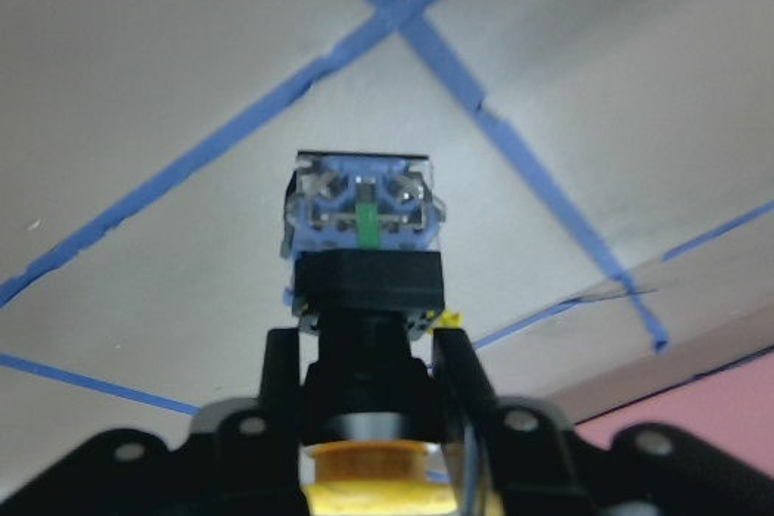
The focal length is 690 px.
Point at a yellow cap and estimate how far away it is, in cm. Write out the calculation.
Position in the image: (367, 478)
Endpoints: (379, 441), (379, 515)
Span in the image = 515 - 441 = 74 px
True span ≈ 1.5 cm
Depth = focal length * true span / span in the image = 690 * 1.5 / 74 = 14.0 cm
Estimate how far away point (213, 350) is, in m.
0.349
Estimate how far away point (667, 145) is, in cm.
28.7
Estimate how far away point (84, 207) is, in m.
0.247
